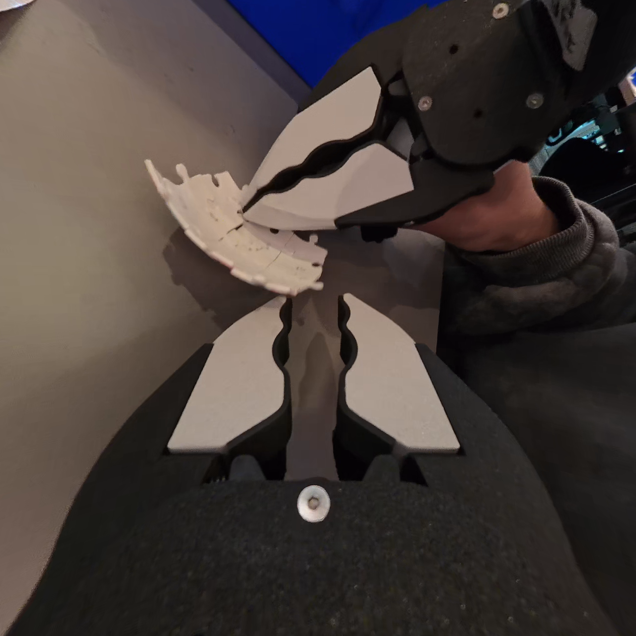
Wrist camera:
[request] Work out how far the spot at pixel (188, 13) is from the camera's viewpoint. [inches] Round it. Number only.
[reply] 7
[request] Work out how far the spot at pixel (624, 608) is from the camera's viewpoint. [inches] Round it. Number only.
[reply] 5
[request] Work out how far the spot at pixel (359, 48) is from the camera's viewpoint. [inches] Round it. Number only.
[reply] 5
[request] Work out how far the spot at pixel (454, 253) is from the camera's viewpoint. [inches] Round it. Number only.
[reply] 11
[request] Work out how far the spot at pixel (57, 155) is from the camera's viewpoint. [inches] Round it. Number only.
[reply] 5
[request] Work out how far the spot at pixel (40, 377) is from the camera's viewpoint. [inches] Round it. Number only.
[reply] 4
